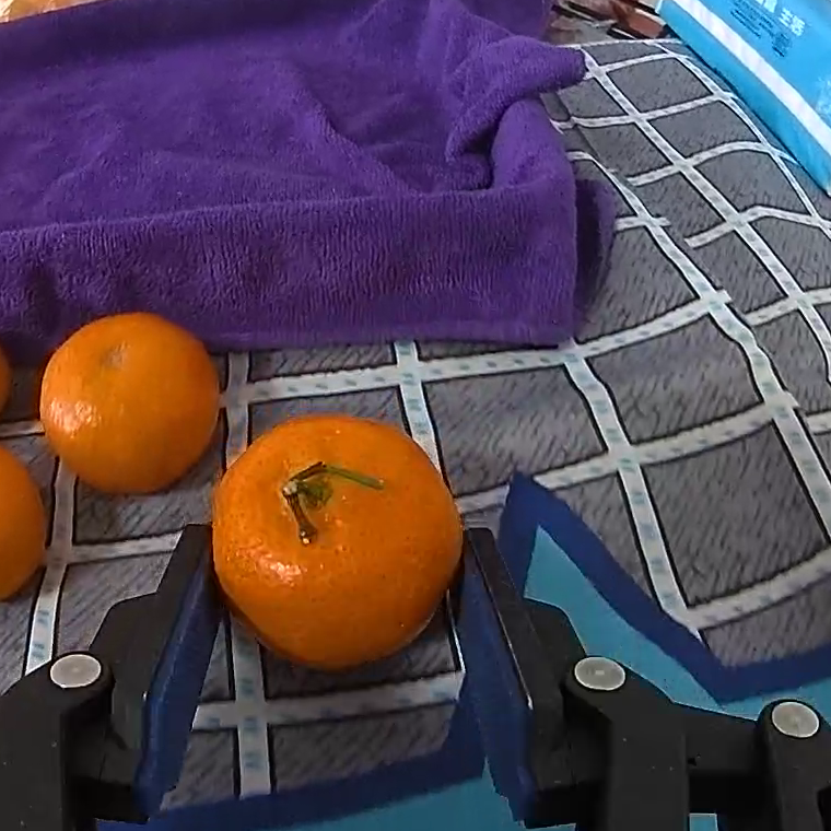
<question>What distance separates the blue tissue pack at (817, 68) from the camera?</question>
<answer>approximately 18.9 cm</answer>
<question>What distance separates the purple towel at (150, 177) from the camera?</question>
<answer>approximately 21.8 cm</answer>
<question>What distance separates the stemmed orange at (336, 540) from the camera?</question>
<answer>approximately 9.2 cm</answer>
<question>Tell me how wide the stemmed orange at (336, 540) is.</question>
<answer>approximately 3.8 cm</answer>
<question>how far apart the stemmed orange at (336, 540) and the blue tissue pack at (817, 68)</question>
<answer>approximately 24.9 cm</answer>
